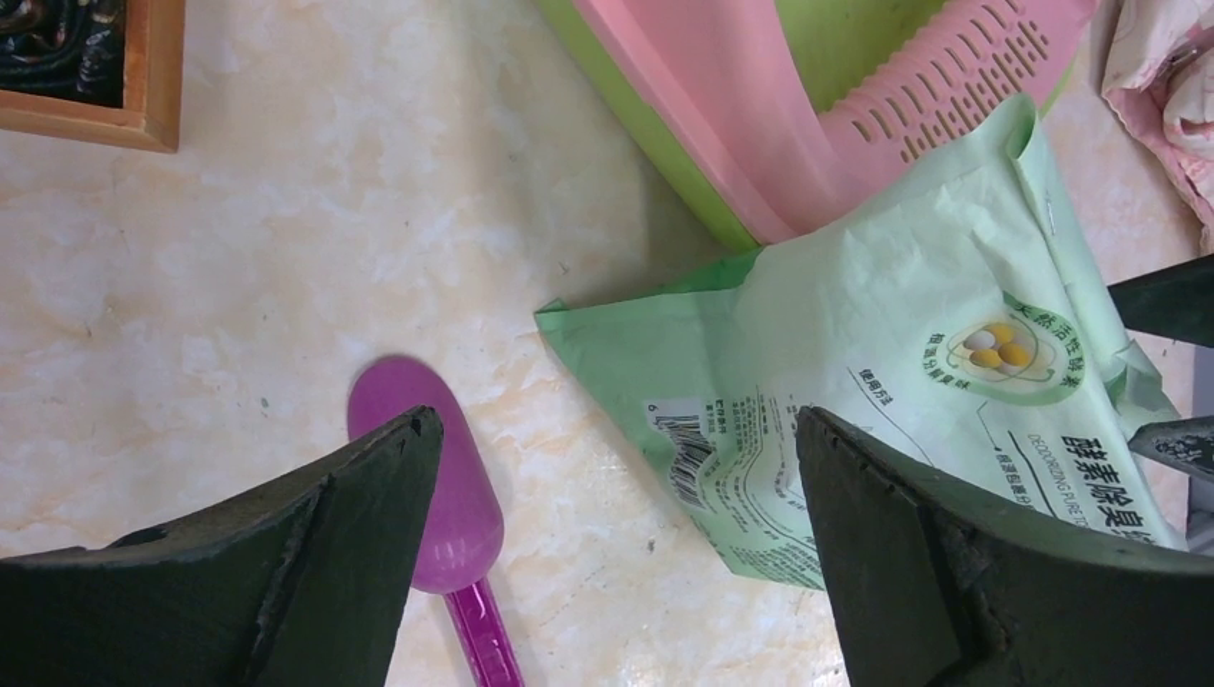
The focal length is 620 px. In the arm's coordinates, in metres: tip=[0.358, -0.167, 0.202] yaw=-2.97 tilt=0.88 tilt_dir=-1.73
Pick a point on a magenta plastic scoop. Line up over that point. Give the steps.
Magenta plastic scoop: pixel (398, 385)
Going straight down, the gripper lands at: (484, 363)
Gap right in the image ~ -0.043 m
Gap up in the image ~ -0.010 m
Image right, in the arm's axes = (cos(yaw), sin(yaw)) = (cos(-2.97), sin(-2.97)) = (-0.985, -0.171)
Image up, in the arm's axes = (-sin(yaw), cos(yaw)) = (0.171, -0.985)
Move = gap right * image right + gap up * image up = -0.043 * (-0.985, -0.171) + (-0.010) * (0.171, -0.985) = (0.041, 0.017) m
Target = tip + move = (0.358, -0.167) + (0.041, 0.017) = (0.399, -0.150) m
Length of the move = sqrt(0.041**2 + 0.017**2) = 0.044 m
Already lined up (within 0.02 m)? 0.044 >= 0.02, so no
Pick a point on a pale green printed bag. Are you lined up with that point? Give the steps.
Pale green printed bag: pixel (925, 321)
Going straight down, the gripper lands at: (484, 363)
Gap right in the image ~ 0.108 m
Gap up in the image ~ 0.024 m
Image right, in the arm's axes = (cos(yaw), sin(yaw)) = (cos(-2.97), sin(-2.97)) = (-0.985, -0.171)
Image up, in the arm's axes = (-sin(yaw), cos(yaw)) = (0.171, -0.985)
Move = gap right * image right + gap up * image up = 0.108 * (-0.985, -0.171) + 0.024 * (0.171, -0.985) = (-0.102, -0.042) m
Target = tip + move = (0.358, -0.167) + (-0.102, -0.042) = (0.256, -0.209) m
Length of the move = sqrt((-0.102)**2 + (-0.042)**2) = 0.110 m
Lined up (within 0.02 m)? 0.110 >= 0.02, so no
